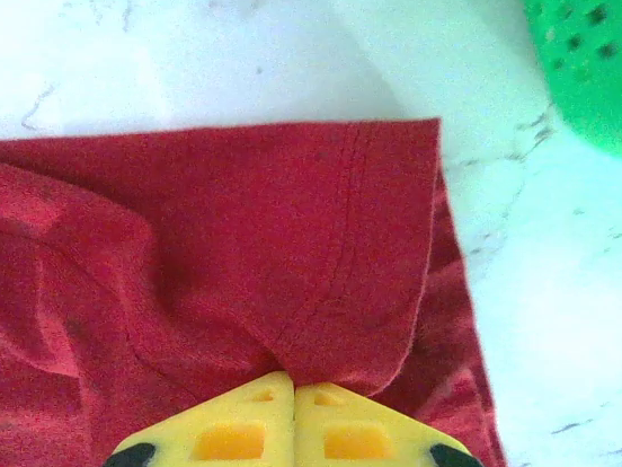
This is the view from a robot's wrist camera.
Operator: I need to know: is the spot at x=58, y=210 over 7.1 in from the camera?
Robot: no
Operator: between the spot at x=387, y=331 and the spot at x=248, y=446 which is further from camera
Robot: the spot at x=387, y=331
Operator: I need to know which of the spot at x=490, y=439 and the spot at x=300, y=20 is farther from the camera.
Robot: the spot at x=490, y=439
Operator: If I'm looking through this camera, how far away is the spot at x=389, y=119?
Robot: approximately 5.2 in
Operator: what is distance of the spot at x=266, y=98 to the camera
Robot: approximately 5.1 in
